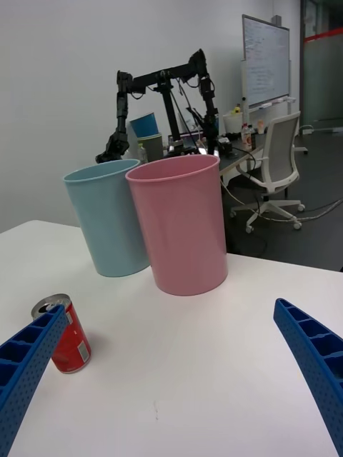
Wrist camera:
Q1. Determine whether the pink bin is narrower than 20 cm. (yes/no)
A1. Yes

